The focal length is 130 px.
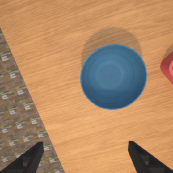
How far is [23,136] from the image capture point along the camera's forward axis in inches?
48.89

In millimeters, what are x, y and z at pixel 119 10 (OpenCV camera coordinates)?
(83, -188, 320)

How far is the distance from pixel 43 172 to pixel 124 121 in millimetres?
1350

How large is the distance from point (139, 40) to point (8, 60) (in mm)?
1076

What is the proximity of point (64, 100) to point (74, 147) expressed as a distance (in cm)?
16.1

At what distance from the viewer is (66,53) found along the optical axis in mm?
347

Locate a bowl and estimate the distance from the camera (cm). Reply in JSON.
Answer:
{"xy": [113, 77], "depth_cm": 35.6}

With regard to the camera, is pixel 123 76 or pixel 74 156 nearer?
pixel 123 76

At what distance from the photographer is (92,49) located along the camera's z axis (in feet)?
1.13

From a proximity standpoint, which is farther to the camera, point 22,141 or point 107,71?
point 22,141

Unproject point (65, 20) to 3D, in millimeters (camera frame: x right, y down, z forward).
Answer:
(-54, -168, 327)

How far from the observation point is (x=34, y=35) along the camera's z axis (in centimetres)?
33.7

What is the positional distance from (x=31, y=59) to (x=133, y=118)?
0.34m

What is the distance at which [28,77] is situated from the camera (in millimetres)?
365

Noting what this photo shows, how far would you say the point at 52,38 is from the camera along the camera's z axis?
33.8 cm

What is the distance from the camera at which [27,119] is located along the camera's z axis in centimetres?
119.8

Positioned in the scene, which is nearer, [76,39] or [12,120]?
[76,39]

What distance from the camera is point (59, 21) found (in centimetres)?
32.8
